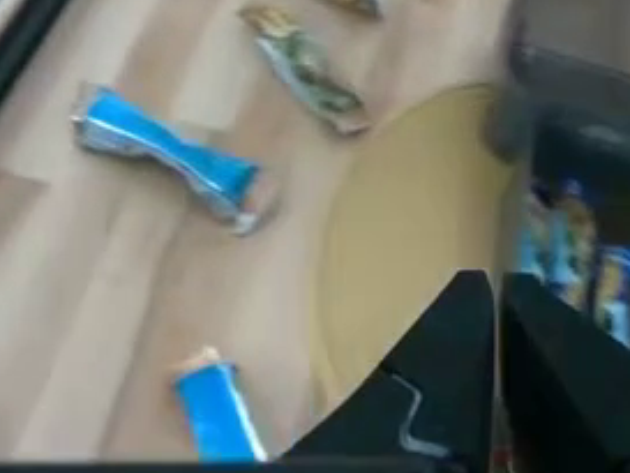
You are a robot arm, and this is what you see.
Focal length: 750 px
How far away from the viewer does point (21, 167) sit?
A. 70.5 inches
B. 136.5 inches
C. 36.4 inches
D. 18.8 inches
D

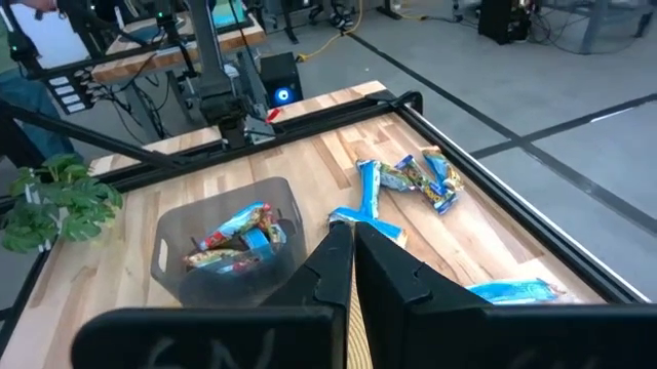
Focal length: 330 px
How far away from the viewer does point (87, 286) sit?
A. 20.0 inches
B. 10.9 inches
A

